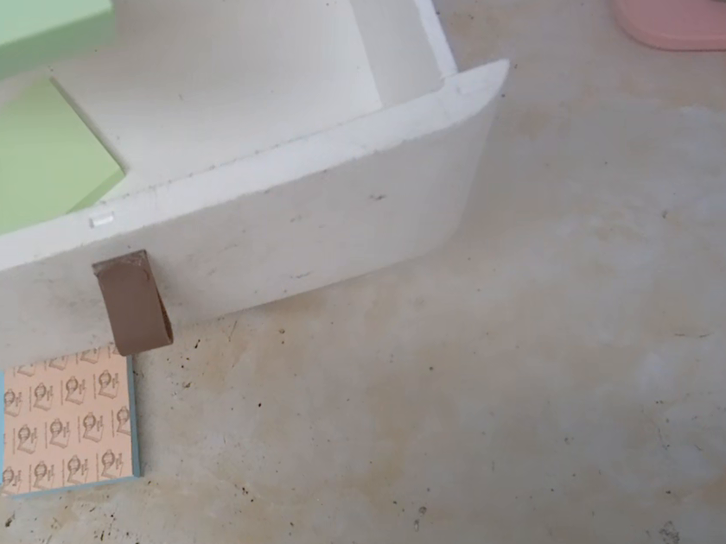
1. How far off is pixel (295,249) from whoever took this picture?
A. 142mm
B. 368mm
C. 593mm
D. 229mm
D
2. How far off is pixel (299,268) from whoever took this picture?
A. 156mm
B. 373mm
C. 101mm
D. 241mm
D
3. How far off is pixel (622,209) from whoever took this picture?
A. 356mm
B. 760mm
A
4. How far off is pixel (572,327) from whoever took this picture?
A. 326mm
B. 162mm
A
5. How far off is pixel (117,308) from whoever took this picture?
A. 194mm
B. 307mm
A
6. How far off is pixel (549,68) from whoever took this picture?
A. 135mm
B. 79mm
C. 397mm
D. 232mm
C
